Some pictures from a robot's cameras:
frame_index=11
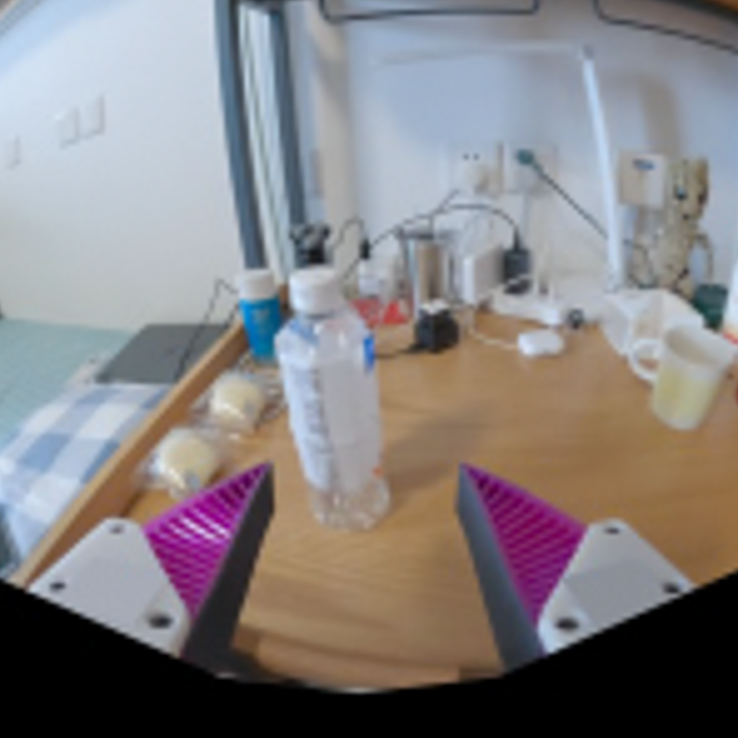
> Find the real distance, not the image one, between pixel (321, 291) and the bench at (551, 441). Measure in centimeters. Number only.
30.9
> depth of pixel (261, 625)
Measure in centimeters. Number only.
29.2
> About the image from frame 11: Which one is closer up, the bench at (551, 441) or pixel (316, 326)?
pixel (316, 326)
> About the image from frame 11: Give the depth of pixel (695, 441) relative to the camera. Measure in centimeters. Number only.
38.3
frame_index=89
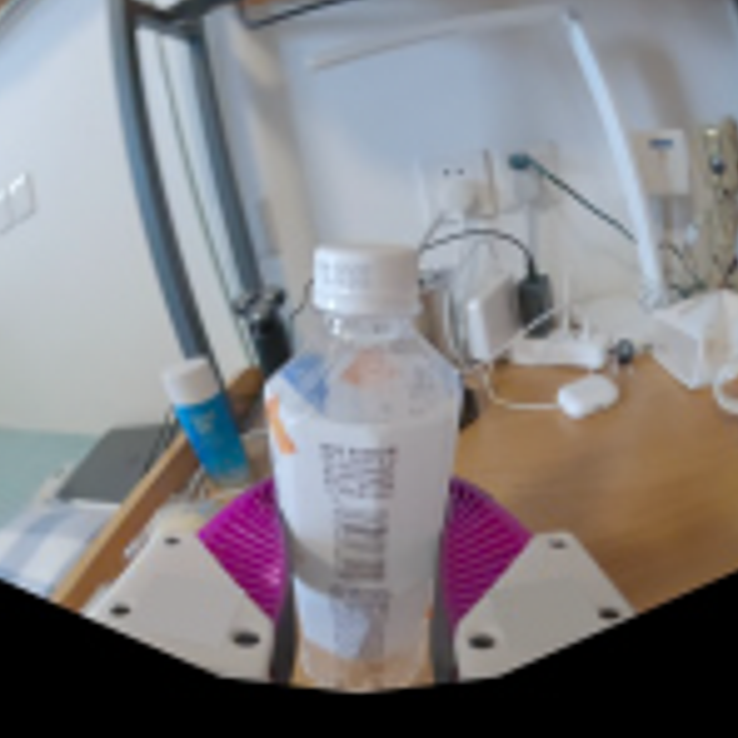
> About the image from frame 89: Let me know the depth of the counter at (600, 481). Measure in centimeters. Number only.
29.5
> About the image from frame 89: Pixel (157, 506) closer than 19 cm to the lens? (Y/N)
N.
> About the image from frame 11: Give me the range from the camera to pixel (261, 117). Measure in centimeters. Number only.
63.4
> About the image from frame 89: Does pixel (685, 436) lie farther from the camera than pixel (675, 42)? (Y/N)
N.
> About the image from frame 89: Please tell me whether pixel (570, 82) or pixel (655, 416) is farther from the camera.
pixel (570, 82)
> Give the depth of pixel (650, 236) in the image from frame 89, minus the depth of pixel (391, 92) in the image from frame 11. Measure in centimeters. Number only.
-14.3
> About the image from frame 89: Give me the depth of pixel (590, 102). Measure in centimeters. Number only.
41.9
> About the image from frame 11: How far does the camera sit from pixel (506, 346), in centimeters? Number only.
59.9
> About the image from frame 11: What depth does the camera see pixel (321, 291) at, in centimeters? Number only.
26.4
